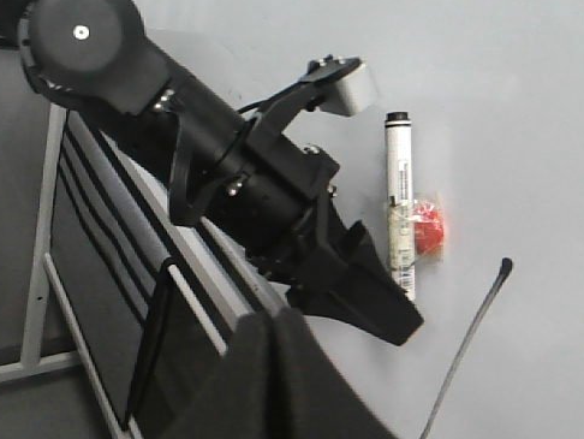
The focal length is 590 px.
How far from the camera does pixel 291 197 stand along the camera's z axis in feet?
1.00

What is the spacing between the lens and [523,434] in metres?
0.32

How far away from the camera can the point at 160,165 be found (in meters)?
0.30

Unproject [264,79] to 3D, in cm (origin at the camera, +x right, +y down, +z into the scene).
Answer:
(-2.2, -11.5, 48.1)

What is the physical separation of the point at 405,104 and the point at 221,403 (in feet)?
1.02

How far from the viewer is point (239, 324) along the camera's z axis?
0.10 meters

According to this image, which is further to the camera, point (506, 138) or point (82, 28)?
point (506, 138)

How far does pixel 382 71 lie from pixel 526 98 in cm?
10.3

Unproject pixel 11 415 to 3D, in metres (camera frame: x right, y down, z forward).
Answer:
(-0.566, 0.394, 1.199)

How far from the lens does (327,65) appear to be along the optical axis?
0.32 meters

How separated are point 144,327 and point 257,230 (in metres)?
0.45

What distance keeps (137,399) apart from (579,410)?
60.6 cm

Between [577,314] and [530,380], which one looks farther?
[530,380]

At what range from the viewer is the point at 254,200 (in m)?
0.30

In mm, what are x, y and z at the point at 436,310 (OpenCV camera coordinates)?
(87, 55, 360)

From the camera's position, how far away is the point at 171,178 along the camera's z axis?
282mm

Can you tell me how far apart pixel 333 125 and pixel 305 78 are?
0.10m

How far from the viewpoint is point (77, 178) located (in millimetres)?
882

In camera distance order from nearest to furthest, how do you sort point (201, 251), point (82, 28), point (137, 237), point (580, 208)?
1. point (82, 28)
2. point (580, 208)
3. point (201, 251)
4. point (137, 237)

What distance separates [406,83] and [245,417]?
313mm

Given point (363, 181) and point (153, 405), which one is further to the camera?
point (153, 405)

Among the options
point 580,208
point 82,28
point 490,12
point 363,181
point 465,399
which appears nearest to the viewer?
point 82,28

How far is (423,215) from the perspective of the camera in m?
0.35
